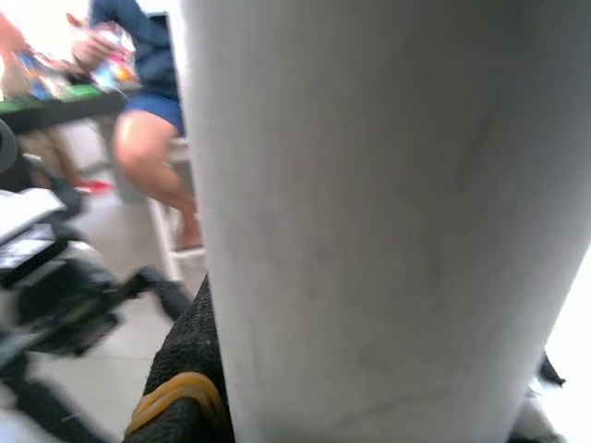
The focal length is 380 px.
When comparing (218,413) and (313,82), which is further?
(218,413)

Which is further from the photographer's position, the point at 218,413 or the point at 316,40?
the point at 218,413

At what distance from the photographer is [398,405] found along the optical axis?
0.06 m

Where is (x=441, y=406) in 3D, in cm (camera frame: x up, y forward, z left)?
(-3.1, 6.1, -2.4)

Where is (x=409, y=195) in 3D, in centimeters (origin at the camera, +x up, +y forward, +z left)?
(0.3, 4.7, -1.4)

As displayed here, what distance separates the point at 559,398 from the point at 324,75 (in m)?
0.07

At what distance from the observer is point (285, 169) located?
0.05 meters

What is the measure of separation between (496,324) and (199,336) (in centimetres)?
5.0

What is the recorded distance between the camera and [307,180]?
49 millimetres

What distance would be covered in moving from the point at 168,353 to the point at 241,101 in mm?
47

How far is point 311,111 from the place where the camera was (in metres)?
0.05

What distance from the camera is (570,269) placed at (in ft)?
0.18

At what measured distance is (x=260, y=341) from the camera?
6.1 centimetres

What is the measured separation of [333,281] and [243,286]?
0.02 m

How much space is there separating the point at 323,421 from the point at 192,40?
0.209 ft

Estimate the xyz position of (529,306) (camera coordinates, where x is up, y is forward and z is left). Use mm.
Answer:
(-14, 55, -35)

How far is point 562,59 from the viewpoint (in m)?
0.04

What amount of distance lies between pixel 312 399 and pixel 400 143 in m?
0.04

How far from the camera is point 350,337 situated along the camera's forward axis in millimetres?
55

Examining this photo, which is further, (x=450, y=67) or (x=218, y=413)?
(x=218, y=413)

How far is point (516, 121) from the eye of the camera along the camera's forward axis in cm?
4.5
